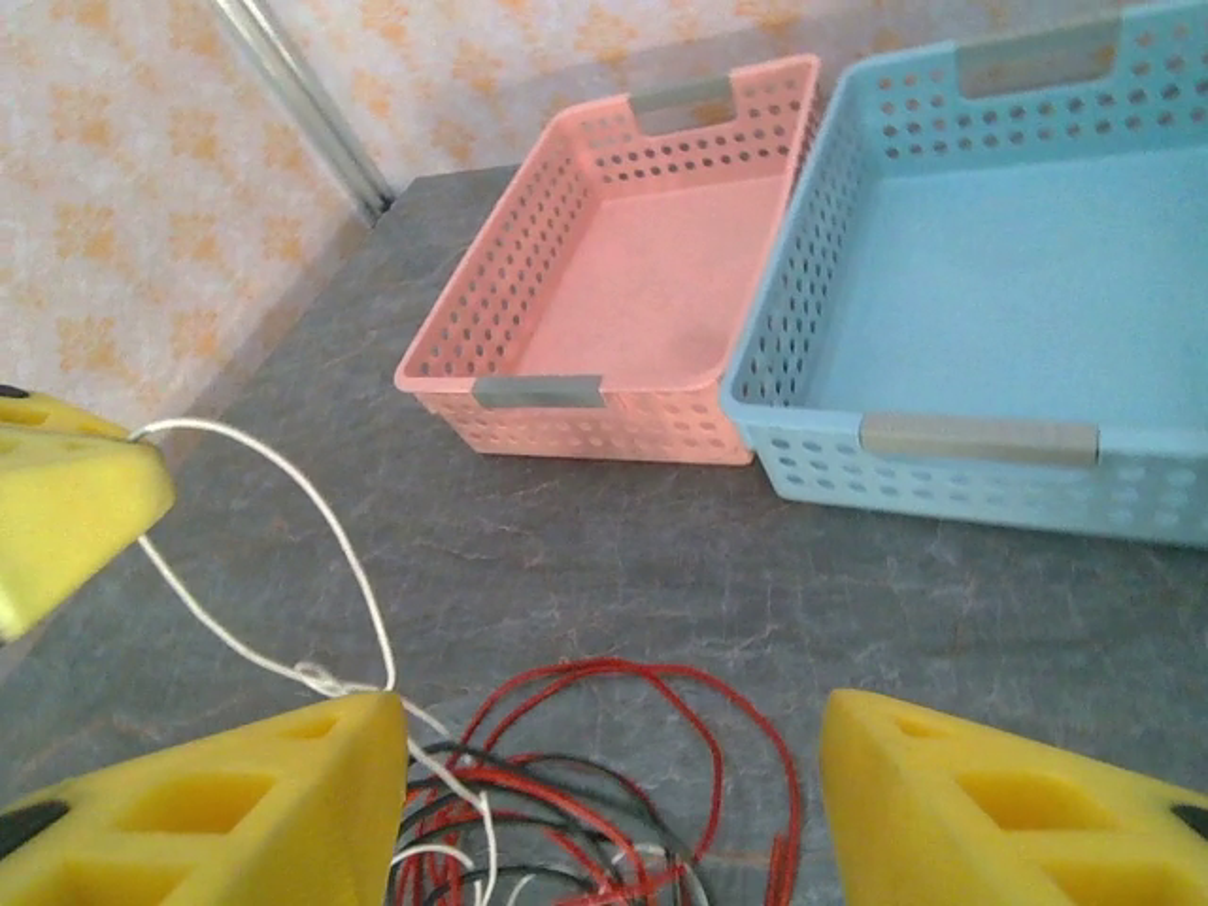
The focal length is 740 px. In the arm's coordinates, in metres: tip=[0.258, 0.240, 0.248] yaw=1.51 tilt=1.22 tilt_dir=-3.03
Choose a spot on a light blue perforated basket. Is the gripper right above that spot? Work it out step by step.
Light blue perforated basket: pixel (974, 340)
Spot straight below the gripper: below the image
Error right in the image: about 0.111 m
Error up in the image: about 0.269 m
Image right, in the arm's axes = (cos(yaw), sin(yaw)) = (cos(1.51), sin(1.51)) = (0.061, 0.998)
Image up, in the arm's axes = (-sin(yaw), cos(yaw)) = (-0.998, 0.061)
Move = error right * image right + error up * image up = 0.111 * (0.061, 0.998) + 0.269 * (-0.998, 0.061) = (-0.262, 0.127) m
New position = tip + move = (0.258, 0.240) + (-0.262, 0.127) = (-0.004, 0.367) m
Distance to move = sqrt((-0.262)^2 + 0.127^2) = 0.291 m
Lined up (within 0.02 m)? 0.291 >= 0.02, so no
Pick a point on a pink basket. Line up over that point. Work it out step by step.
Pink basket: pixel (580, 331)
Spot straight below the gripper: below the image
Error right in the image: about -0.121 m
Error up in the image: about 0.375 m
Image right, in the arm's axes = (cos(yaw), sin(yaw)) = (cos(1.51), sin(1.51)) = (0.061, 0.998)
Image up, in the arm's axes = (-sin(yaw), cos(yaw)) = (-0.998, 0.061)
Move = error right * image right + error up * image up = -0.121 * (0.061, 0.998) + 0.375 * (-0.998, 0.061) = (-0.382, -0.098) m
New position = tip + move = (0.258, 0.240) + (-0.382, -0.098) = (-0.124, 0.142) m
Distance to move = sqrt((-0.382)^2 + (-0.098)^2) = 0.394 m
Lined up already (within 0.02 m)? 0.394 >= 0.02, so no
